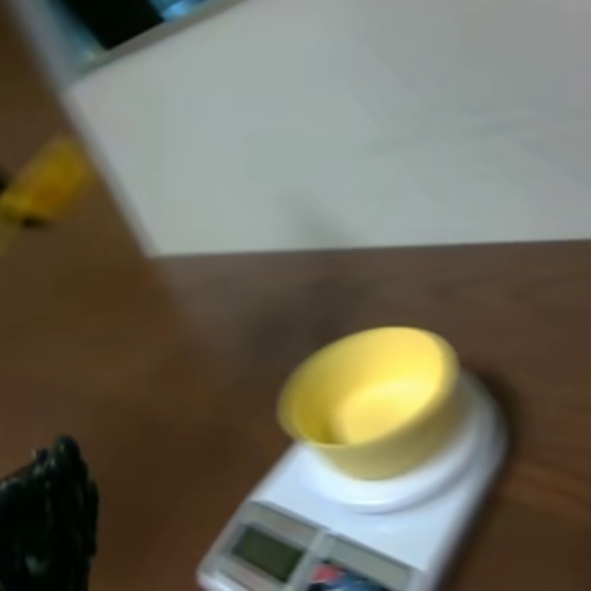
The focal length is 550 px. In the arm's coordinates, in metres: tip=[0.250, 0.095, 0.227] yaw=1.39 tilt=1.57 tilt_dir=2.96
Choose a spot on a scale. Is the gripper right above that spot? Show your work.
Scale: pixel (328, 531)
Going straight down, the gripper lands: below the image
Gap right in the image ~ -0.087 m
Gap up in the image ~ 0.186 m
Image right, in the arm's axes = (cos(yaw), sin(yaw)) = (cos(1.39), sin(1.39)) = (0.180, 0.984)
Image up, in the arm's axes = (-sin(yaw), cos(yaw)) = (-0.984, 0.180)
Move = gap right * image right + gap up * image up = -0.087 * (0.180, 0.984) + 0.186 * (-0.984, 0.180) = (-0.199, -0.052) m
New position = tip + move = (0.250, 0.095) + (-0.199, -0.052) = (0.051, 0.043) m
Distance to move = sqrt((-0.199)**2 + (-0.052)**2) = 0.206 m
Lined up (within 0.02 m)? 0.206 >= 0.02, so no
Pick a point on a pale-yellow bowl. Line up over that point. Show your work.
Pale-yellow bowl: pixel (370, 403)
Going straight down, the gripper lands: below the image
Gap right in the image ~ -0.045 m
Gap up in the image ~ 0.268 m
Image right, in the arm's axes = (cos(yaw), sin(yaw)) = (cos(1.39), sin(1.39)) = (0.180, 0.984)
Image up, in the arm's axes = (-sin(yaw), cos(yaw)) = (-0.984, 0.180)
Move = gap right * image right + gap up * image up = -0.045 * (0.180, 0.984) + 0.268 * (-0.984, 0.180) = (-0.272, 0.004) m
New position = tip + move = (0.250, 0.095) + (-0.272, 0.004) = (-0.022, 0.099) m
Distance to move = sqrt((-0.272)**2 + 0.004**2) = 0.272 m
Lined up already (within 0.02 m)? 0.272 >= 0.02, so no
